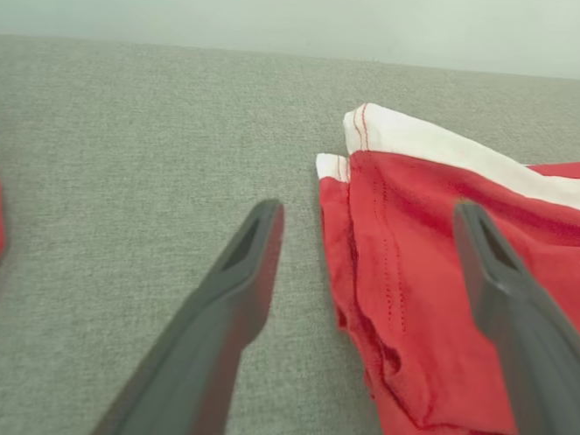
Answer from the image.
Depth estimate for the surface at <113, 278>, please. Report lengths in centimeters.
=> Roughly 17.4 cm.
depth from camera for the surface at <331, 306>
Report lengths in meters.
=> Estimated at 0.174 m.
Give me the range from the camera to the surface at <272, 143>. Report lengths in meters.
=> Roughly 0.240 m.
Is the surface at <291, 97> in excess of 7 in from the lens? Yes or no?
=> Yes.
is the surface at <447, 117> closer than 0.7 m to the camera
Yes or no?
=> Yes.
